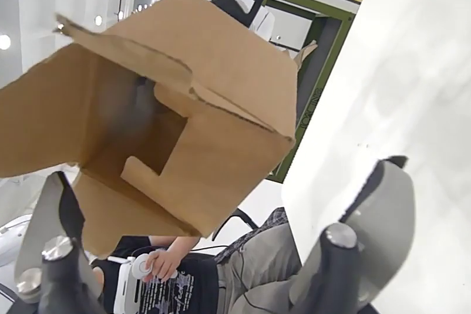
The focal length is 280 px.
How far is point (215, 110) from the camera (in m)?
0.113
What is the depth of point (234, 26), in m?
0.153
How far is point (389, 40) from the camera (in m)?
0.401
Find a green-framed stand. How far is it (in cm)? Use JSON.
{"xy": [330, 12], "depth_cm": 87.8}
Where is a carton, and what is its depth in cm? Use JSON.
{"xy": [153, 122], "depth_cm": 18.4}
